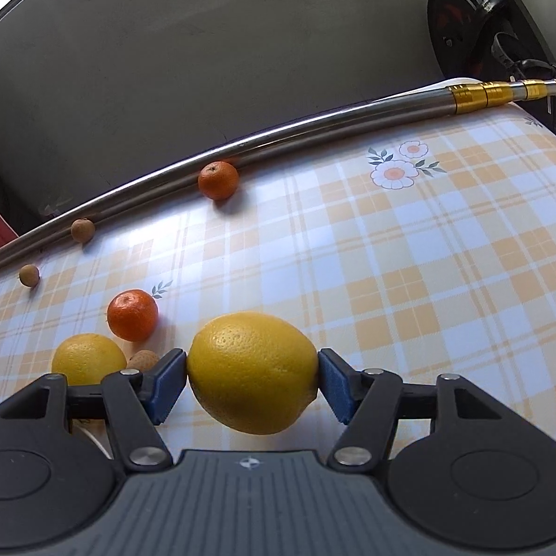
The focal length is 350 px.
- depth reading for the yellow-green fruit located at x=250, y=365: 11.4 centimetres
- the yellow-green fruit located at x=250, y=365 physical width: 4.7 centimetres
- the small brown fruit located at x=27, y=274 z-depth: 35.2 centimetres
